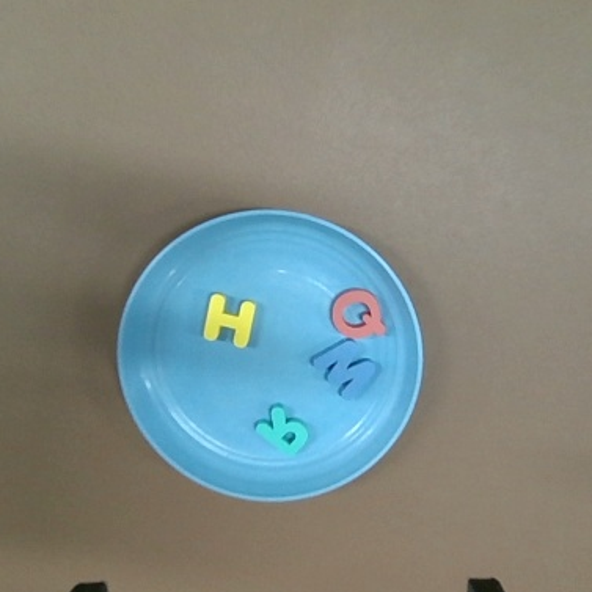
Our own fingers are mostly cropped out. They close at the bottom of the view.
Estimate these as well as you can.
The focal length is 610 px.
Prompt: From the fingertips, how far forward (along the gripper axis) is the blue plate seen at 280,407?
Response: Looks like 0.256 metres.

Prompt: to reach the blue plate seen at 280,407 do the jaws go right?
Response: no

